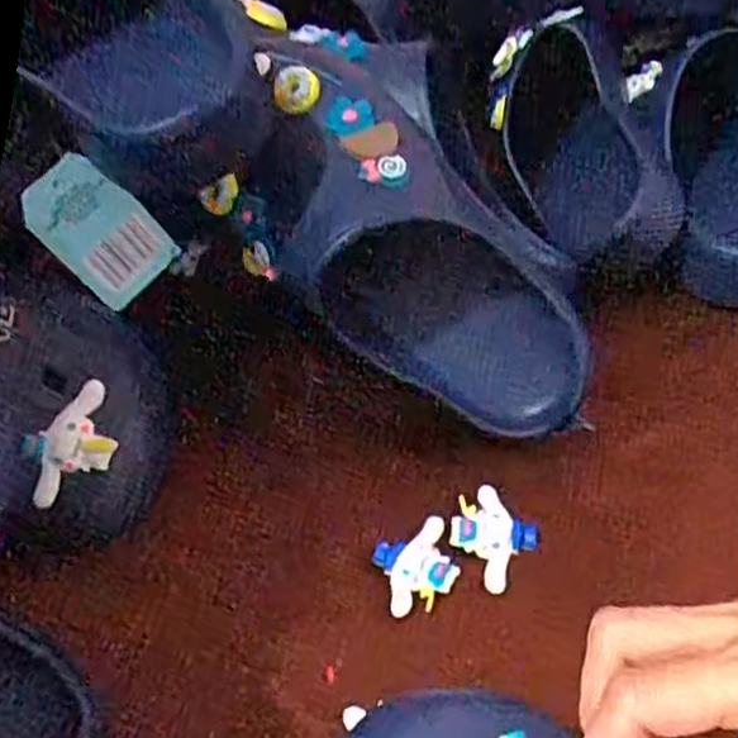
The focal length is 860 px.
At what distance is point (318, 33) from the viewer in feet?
1.687

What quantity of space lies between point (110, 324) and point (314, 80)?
0.167 m

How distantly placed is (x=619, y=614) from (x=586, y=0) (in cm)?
52.8

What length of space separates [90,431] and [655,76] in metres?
0.477

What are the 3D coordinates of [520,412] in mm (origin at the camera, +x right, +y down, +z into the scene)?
(84, 24, 476)

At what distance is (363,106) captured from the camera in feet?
1.478

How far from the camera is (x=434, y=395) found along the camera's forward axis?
47.0cm

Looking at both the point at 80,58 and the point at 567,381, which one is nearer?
the point at 80,58

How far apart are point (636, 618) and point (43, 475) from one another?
0.947 feet

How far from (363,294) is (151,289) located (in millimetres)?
115

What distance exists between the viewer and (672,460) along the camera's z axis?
0.464 metres

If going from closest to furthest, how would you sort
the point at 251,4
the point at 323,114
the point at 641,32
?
the point at 323,114 < the point at 251,4 < the point at 641,32

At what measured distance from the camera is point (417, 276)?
17.62 inches

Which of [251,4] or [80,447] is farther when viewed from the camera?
[251,4]

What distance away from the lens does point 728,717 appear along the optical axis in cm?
23.8

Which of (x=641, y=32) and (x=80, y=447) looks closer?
(x=80, y=447)

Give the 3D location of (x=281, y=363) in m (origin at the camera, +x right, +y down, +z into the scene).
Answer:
(-0.048, -0.003, 0.473)

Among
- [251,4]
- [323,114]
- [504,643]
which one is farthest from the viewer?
[251,4]

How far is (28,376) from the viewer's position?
1.468ft

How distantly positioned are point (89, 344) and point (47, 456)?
2.64 inches

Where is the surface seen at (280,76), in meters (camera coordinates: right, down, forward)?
(-0.046, -0.152, 0.452)

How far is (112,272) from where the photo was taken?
1.519 feet

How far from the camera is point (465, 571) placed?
0.429 metres
